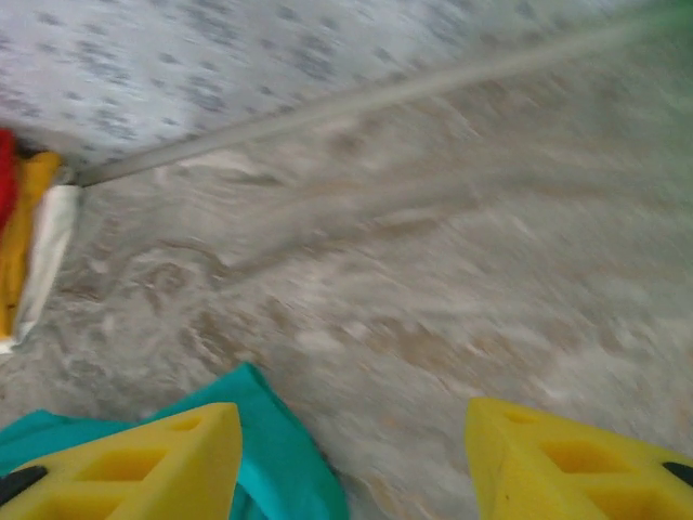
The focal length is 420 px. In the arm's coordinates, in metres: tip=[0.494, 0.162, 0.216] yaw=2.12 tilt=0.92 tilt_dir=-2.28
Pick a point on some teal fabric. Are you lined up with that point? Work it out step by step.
Teal fabric: pixel (287, 482)
Spot straight below the gripper: (468, 435)
Error right in the picture ≈ -0.100 m
Error up in the picture ≈ -0.024 m
Picture right, in the arm's axes = (cos(yaw), sin(yaw)) = (cos(2.12), sin(2.12)) = (-0.522, 0.853)
Picture up, in the arm's axes = (-sin(yaw), cos(yaw)) = (-0.853, -0.522)
Move = error right × picture right + error up × picture up = -0.100 × (-0.522, 0.853) + (-0.024) × (-0.853, -0.522) = (0.073, -0.073) m
Target = tip + move = (0.494, 0.162) + (0.073, -0.073) = (0.567, 0.089) m
Length of the move = √(0.073² + (-0.073)²) = 0.103 m
Lined up (within 0.02 m)? 0.103 ≥ 0.02, so no
